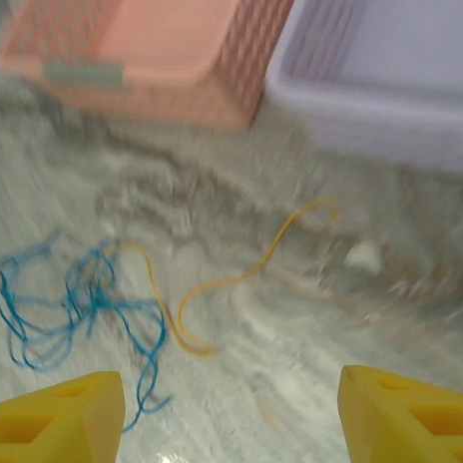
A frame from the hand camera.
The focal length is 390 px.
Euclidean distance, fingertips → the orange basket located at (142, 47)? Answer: 14.1 inches in a straight line.
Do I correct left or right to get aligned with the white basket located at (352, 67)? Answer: Should be right.
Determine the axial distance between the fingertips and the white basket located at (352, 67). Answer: Looks like 9.0 inches.
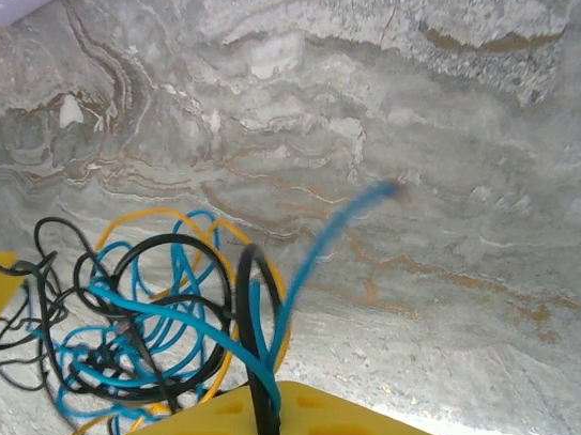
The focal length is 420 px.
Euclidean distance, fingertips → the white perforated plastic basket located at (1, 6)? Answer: 10.3 inches in a straight line.
